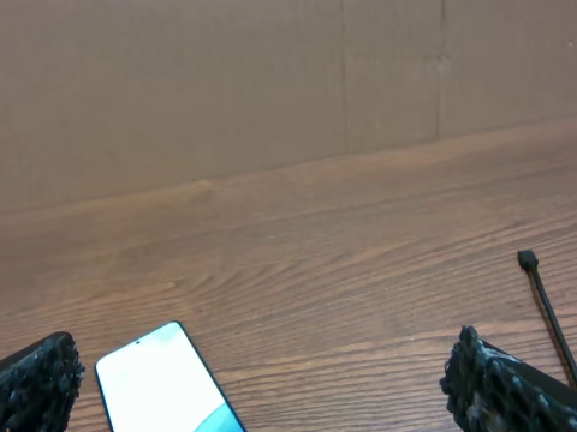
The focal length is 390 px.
TCP lateral offset to the phone at (161, 390)	Left 78 mm.
the phone at (161, 390) forward offset from fingertips along the gripper's pointing direction	127 mm.
Vertical gripper aim correction toward the phone at (161, 390) (wrist cam)	Down.
